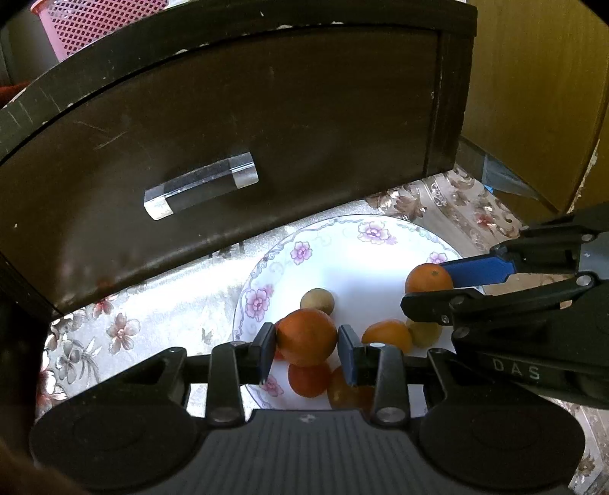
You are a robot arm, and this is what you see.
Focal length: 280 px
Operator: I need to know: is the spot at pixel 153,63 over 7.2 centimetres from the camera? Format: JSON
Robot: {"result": true}
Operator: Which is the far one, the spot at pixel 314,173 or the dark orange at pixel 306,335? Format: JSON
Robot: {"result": "spot at pixel 314,173"}
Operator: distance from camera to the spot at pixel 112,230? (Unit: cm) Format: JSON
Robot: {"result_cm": 20.2}
